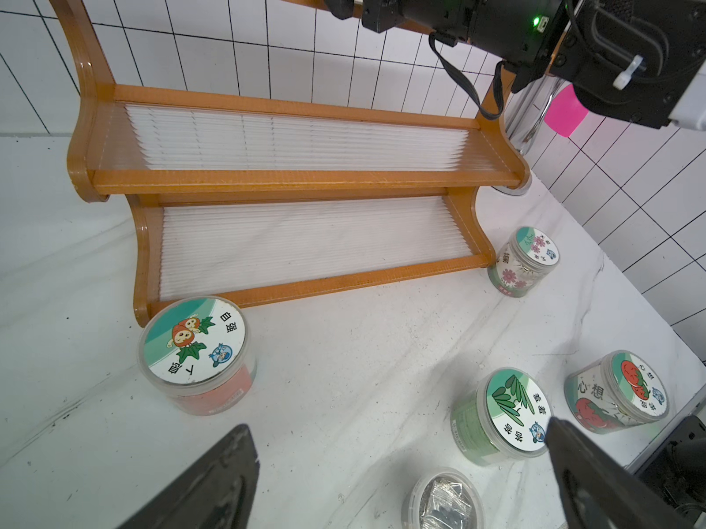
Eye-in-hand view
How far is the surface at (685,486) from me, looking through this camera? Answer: 33.3cm.
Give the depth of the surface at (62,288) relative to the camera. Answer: 36.7cm.
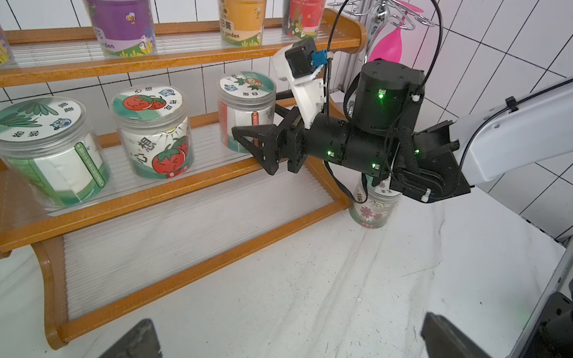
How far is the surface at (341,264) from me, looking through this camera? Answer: 46.8cm.
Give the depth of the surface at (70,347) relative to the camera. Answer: 33.6cm.
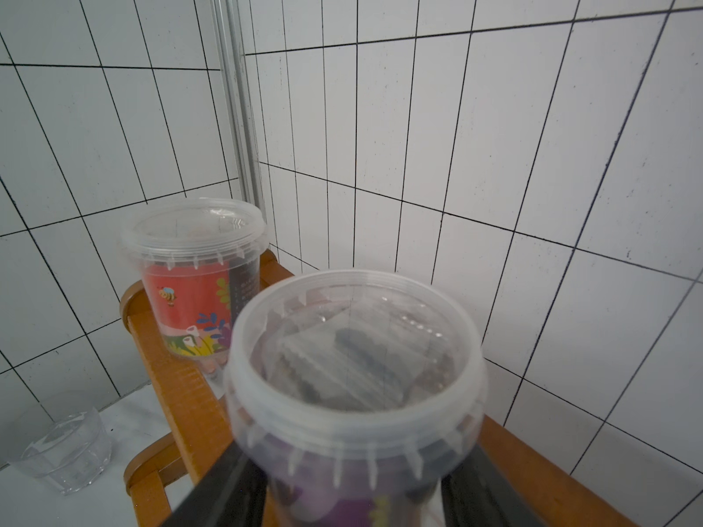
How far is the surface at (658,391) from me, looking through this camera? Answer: 26.0cm.
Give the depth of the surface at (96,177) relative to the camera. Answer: 42.4cm.
